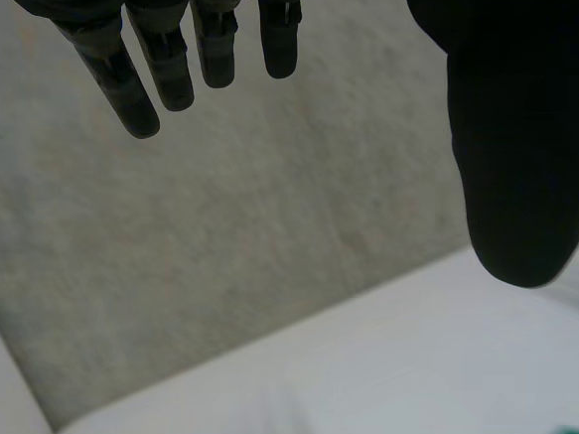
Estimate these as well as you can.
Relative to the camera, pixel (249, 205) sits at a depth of 0.678 meters.
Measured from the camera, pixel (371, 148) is 0.711 meters away.
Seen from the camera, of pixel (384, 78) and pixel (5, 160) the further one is pixel (384, 78).
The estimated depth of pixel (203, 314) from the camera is 0.682 meters.
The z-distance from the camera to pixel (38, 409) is 0.624 meters.
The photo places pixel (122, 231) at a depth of 0.642 meters.
